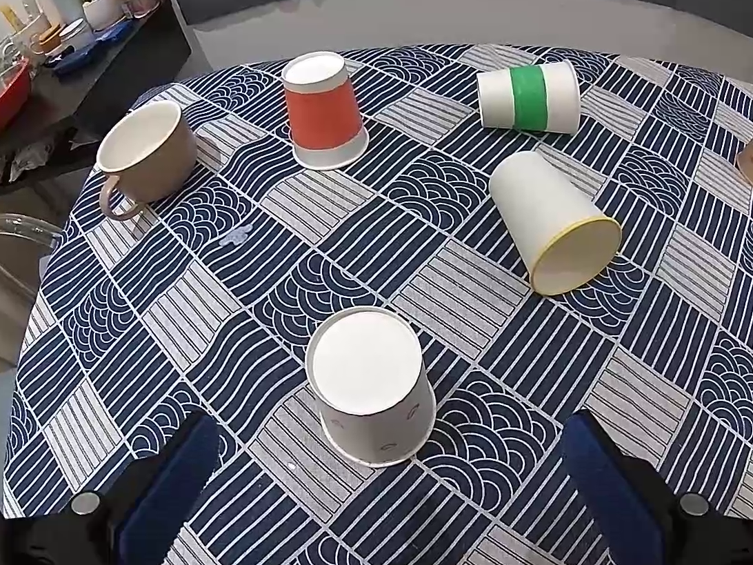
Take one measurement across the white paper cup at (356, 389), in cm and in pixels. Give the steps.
Real size ≈ 5.0 cm
Edges: (318, 400), (426, 372)
Size in pixels = √((426 - 318)² + (400 - 372)²) = 112 px
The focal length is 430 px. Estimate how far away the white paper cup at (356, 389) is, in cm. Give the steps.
Depth = focal length · real size / size in pixels = 430 · 5.0 / 112 = 19.2 cm
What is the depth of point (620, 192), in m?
0.34
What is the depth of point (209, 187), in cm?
38.2
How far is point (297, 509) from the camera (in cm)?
24.4
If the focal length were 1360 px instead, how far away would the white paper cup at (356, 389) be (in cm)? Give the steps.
Depth = focal length · real size / size in pixels = 1360 · 5.0 / 112 = 60.7 cm
